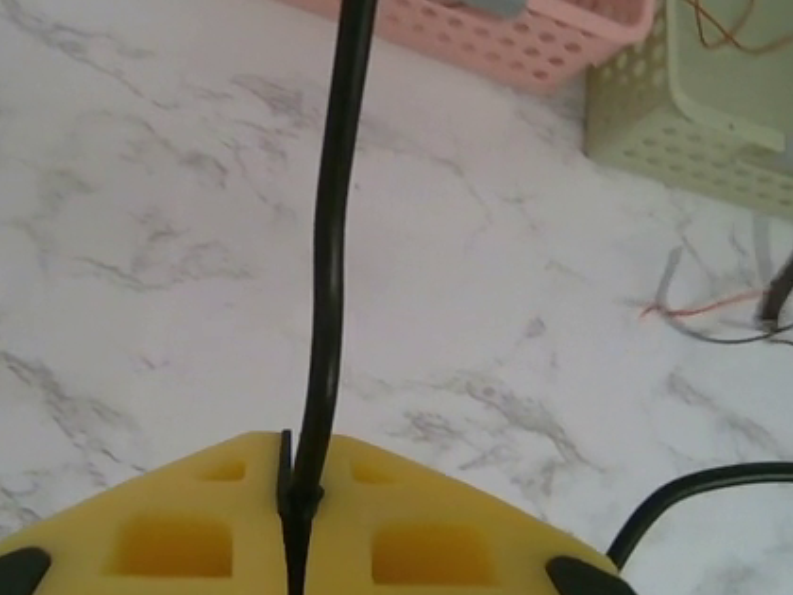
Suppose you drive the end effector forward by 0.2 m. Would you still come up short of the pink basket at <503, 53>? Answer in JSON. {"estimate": true}
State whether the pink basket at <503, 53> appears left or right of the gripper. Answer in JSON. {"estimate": "right"}
